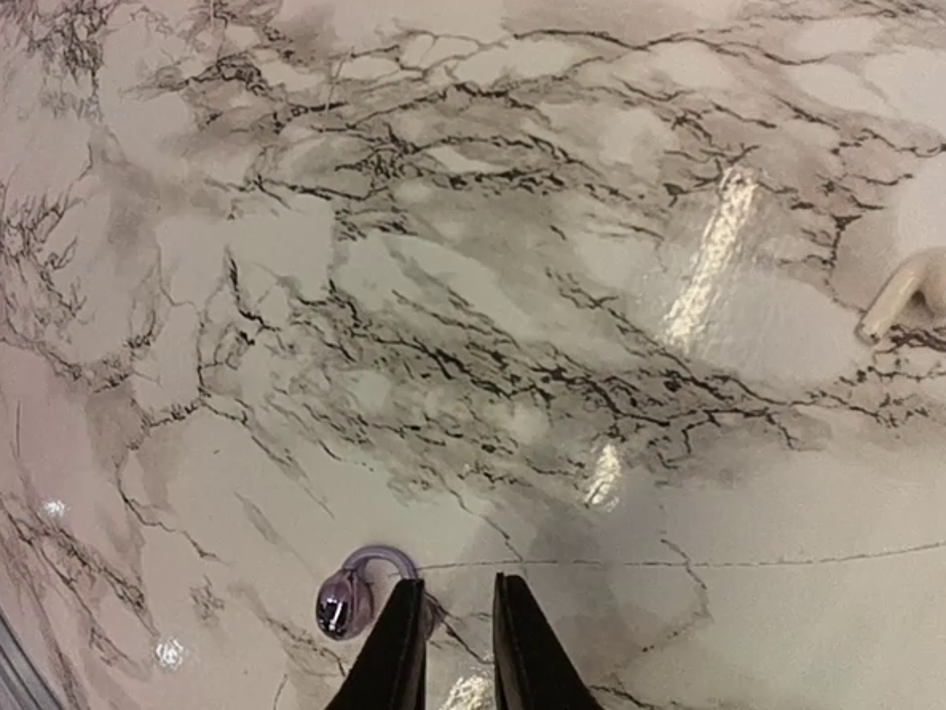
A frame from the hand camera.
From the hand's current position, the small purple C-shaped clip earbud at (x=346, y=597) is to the left.
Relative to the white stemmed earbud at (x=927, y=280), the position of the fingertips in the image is lower.
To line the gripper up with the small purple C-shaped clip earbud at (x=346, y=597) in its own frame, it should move 30 millimetres left and 35 millimetres down.
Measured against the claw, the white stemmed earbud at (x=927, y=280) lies right.
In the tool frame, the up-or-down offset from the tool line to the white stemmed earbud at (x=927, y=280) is 55 millimetres up.
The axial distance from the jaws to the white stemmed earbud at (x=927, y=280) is 27 millimetres.
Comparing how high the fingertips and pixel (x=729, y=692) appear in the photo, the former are higher.
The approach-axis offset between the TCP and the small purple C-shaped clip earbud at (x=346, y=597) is 25 millimetres.
